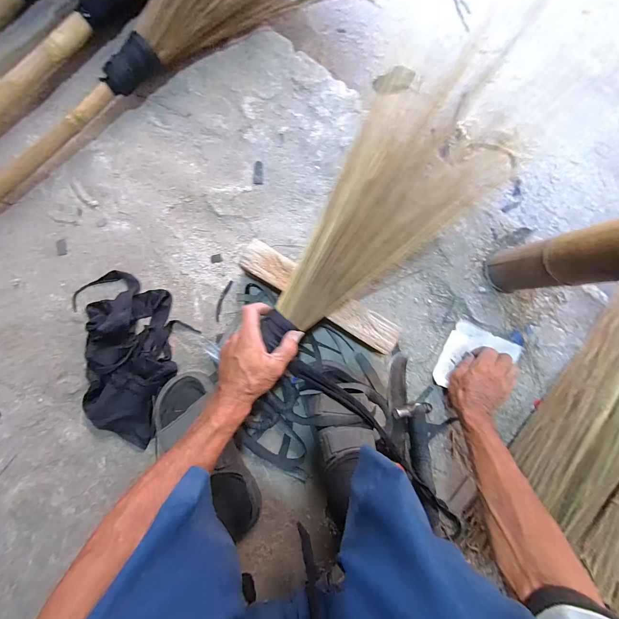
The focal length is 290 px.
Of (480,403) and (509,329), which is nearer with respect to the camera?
(480,403)

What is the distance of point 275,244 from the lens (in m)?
0.582

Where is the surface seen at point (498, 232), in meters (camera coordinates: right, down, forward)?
(0.376, -0.154, 0.597)

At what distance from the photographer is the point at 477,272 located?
1.933ft

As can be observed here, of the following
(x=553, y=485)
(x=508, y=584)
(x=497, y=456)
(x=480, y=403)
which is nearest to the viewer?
(x=508, y=584)

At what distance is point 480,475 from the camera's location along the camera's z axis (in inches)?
16.80

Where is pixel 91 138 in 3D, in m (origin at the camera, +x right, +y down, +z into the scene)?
(-0.447, -0.351, 0.589)

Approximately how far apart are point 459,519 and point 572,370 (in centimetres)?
36.3

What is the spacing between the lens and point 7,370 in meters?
0.540

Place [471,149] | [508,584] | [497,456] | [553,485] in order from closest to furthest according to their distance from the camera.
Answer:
1. [508,584]
2. [497,456]
3. [553,485]
4. [471,149]

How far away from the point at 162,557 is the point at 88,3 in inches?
34.98

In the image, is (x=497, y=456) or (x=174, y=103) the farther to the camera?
(x=174, y=103)

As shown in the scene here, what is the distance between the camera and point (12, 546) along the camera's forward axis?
0.515 meters

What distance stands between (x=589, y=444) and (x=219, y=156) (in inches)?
35.98

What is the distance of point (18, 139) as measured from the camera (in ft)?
1.875

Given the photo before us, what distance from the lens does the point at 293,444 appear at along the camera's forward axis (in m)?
0.560

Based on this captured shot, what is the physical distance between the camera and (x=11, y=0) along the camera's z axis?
1.676 feet

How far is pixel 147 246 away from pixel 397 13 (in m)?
1.155

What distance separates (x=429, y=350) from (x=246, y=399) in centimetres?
38.1

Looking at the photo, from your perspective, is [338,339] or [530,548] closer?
[530,548]

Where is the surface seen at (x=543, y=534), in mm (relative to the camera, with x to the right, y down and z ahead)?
(265, 255, 339)

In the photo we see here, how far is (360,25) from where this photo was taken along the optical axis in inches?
37.68

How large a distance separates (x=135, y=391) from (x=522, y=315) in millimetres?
741
